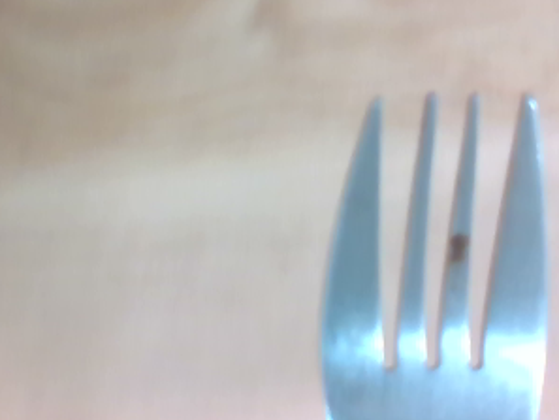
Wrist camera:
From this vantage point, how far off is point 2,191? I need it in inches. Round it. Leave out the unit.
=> 9
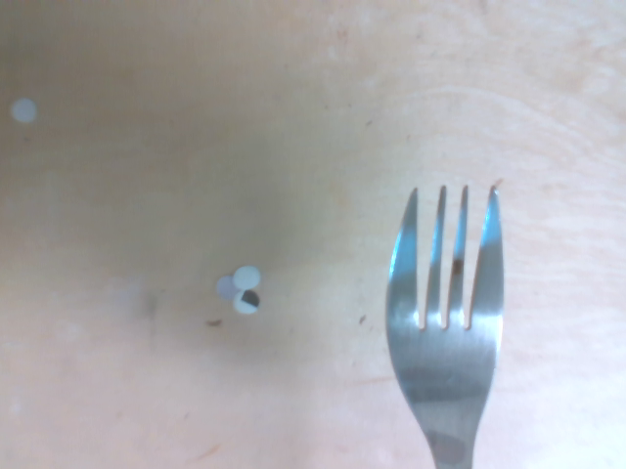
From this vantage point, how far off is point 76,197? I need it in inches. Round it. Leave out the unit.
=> 8
